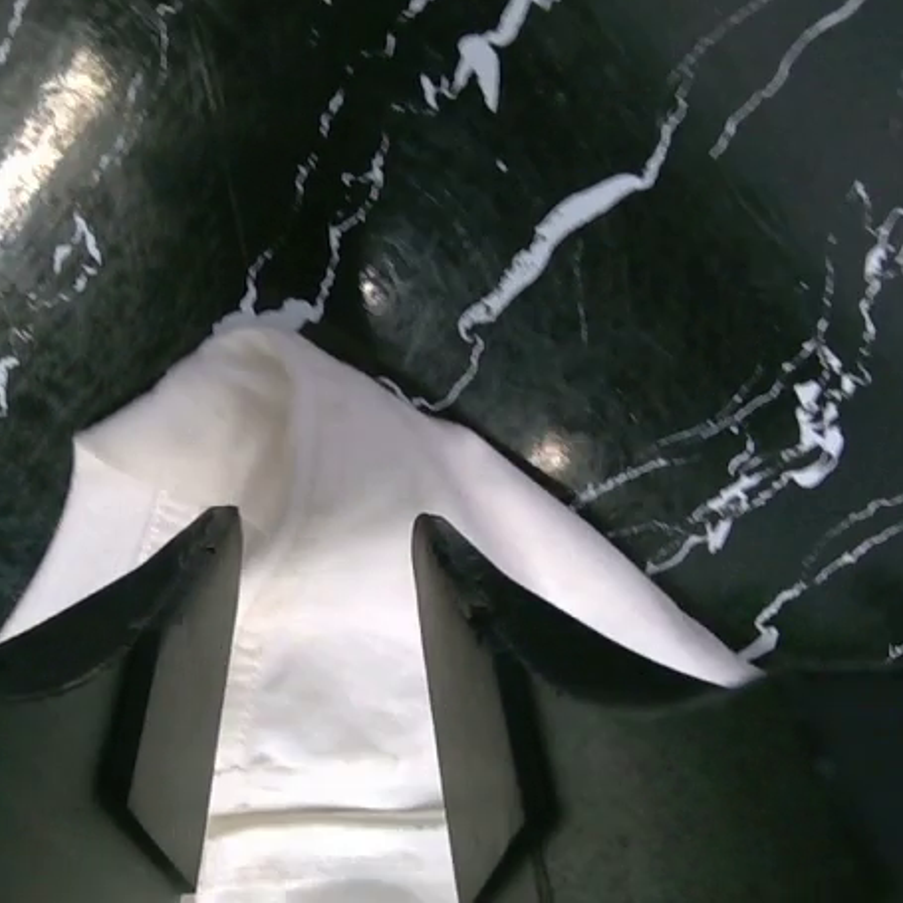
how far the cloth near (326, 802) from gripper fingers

Roughly 10.0 cm.

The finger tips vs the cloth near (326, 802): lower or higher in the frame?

Higher.

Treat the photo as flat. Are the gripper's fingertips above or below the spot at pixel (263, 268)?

Below.

